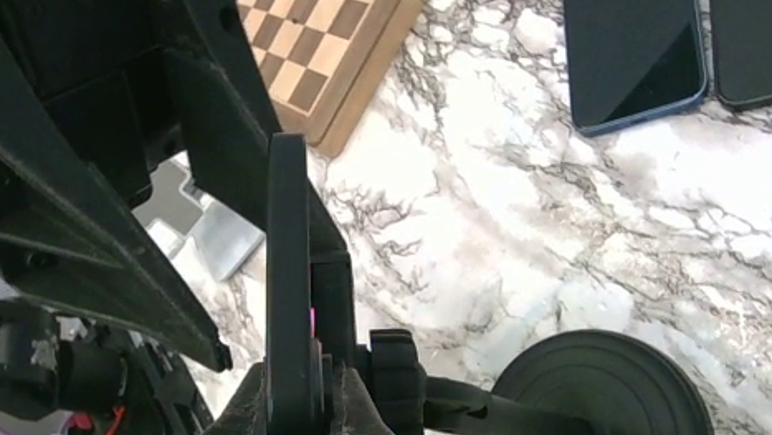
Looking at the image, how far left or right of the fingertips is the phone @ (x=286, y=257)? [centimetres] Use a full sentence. In the left-right direction, the phone @ (x=286, y=257) is displaced from the claw by 0.3 centimetres left.
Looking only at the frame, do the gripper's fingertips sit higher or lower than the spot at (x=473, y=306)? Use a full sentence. The gripper's fingertips are lower in the frame.
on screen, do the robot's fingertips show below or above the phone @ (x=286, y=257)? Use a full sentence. In the frame, the robot's fingertips are below the phone @ (x=286, y=257).
